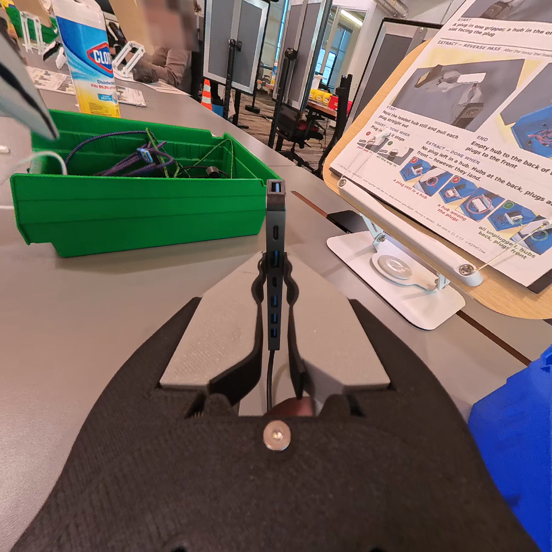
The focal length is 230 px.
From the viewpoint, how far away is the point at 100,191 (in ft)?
0.768

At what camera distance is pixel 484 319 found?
386 millimetres

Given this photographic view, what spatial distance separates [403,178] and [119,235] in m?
0.362

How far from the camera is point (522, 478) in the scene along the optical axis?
0.454ft

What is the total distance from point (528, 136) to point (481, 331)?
0.878 ft

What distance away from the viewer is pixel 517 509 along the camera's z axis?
0.418 ft

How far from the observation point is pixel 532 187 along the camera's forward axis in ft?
0.743

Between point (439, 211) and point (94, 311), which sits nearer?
point (94, 311)

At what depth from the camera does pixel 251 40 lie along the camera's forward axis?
1.001 meters

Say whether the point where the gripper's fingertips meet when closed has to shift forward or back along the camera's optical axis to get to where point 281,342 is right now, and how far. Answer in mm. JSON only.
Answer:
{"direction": "forward", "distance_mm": 106}

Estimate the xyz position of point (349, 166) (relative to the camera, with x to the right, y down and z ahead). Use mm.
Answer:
(110, -164, 346)

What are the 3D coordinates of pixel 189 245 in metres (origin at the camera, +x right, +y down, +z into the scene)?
(-0.128, -0.045, 0.341)

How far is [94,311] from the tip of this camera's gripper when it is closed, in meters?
0.203

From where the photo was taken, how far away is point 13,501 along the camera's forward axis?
0.445ft

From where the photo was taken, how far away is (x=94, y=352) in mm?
204

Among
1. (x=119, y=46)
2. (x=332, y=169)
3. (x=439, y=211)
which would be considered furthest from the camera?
(x=119, y=46)

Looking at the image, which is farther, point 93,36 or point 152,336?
point 93,36

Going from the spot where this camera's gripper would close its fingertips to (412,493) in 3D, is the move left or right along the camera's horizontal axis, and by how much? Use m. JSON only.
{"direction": "right", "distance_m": 0.025}

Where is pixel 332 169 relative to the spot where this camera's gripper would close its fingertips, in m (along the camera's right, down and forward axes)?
(0.089, -0.153, 0.210)

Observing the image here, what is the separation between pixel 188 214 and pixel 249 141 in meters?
0.658

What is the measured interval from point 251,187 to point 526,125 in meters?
0.303

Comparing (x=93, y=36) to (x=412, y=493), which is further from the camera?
(x=93, y=36)

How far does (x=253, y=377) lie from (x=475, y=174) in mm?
324

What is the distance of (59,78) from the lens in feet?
2.711

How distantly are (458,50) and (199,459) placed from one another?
467 millimetres

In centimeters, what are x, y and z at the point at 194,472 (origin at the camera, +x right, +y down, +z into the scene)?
(-1.6, 3.8, 4.4)

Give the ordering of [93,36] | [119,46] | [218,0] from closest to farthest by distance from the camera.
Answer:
[93,36], [218,0], [119,46]
